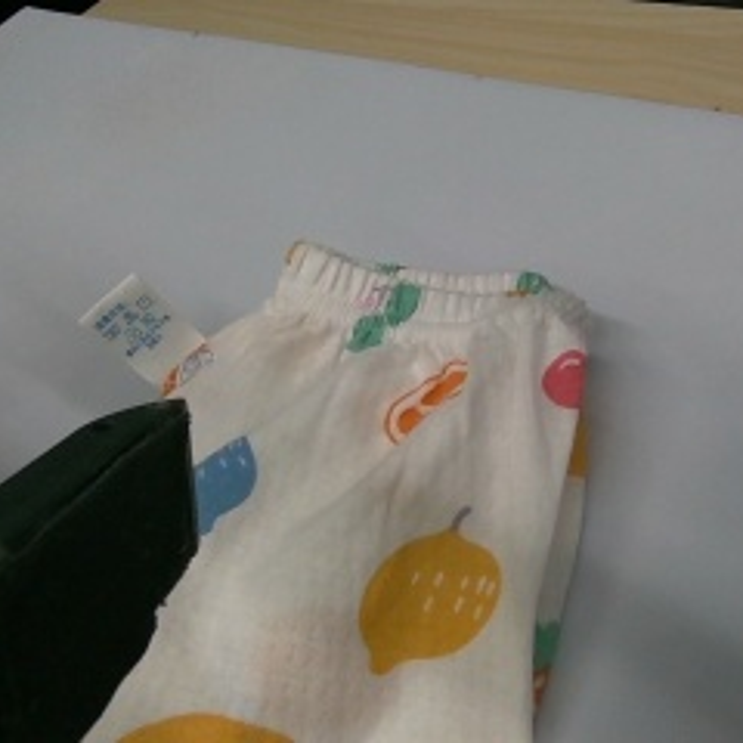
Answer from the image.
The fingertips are 60 mm off the work surface.
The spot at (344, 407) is 16 mm above the work surface.
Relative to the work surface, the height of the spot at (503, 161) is 0 mm.
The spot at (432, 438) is 18 mm above the work surface.
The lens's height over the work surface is 155 mm.
